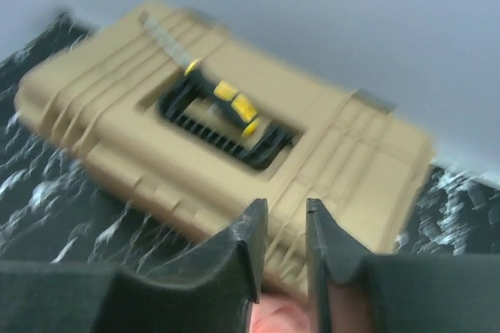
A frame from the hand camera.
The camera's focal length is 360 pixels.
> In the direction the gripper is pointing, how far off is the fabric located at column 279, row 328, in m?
I'd say 0.026 m.
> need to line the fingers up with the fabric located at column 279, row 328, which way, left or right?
Looks like left.
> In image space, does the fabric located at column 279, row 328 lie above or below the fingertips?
The fabric located at column 279, row 328 appears below the fingertips in the picture.
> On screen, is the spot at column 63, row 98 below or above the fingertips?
The spot at column 63, row 98 appears above the fingertips in the camera image.
